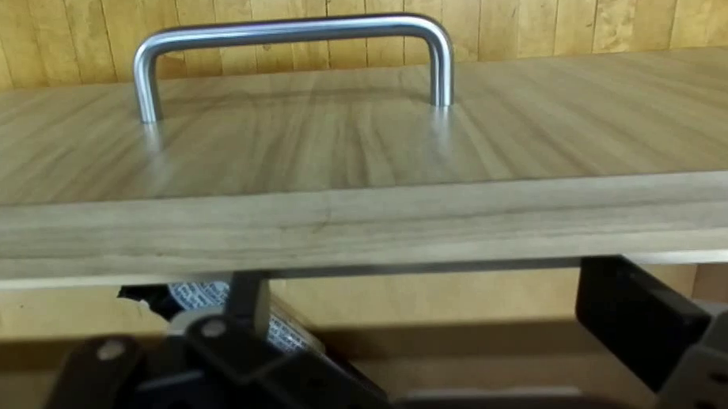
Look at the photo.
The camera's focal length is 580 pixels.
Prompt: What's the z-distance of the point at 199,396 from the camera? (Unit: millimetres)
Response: 113 millimetres

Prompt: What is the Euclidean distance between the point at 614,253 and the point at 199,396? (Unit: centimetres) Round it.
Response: 10 centimetres

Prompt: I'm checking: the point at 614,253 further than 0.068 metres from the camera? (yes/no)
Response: yes

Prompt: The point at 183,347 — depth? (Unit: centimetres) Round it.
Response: 11 centimetres

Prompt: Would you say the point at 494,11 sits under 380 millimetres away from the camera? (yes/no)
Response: no

